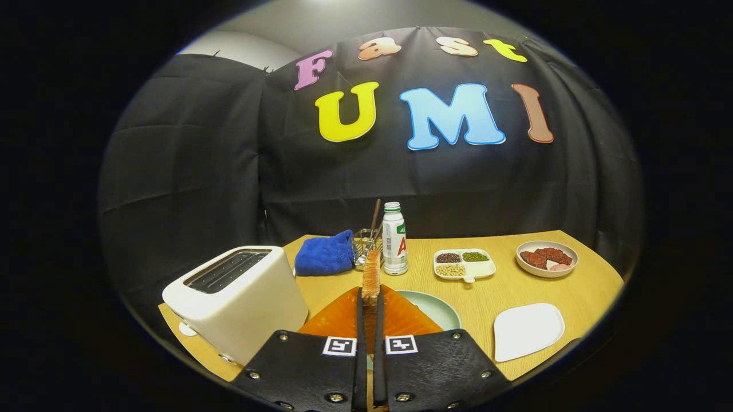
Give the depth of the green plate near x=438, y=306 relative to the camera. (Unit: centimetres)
The camera is 27.3 cm from the green plate near x=438, y=306.
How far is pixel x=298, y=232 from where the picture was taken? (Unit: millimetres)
906 mm from the camera.
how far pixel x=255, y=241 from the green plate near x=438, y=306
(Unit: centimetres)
Straight line: 103.9 cm.
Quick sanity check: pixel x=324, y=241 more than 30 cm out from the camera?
Yep
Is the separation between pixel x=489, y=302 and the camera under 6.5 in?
Nope
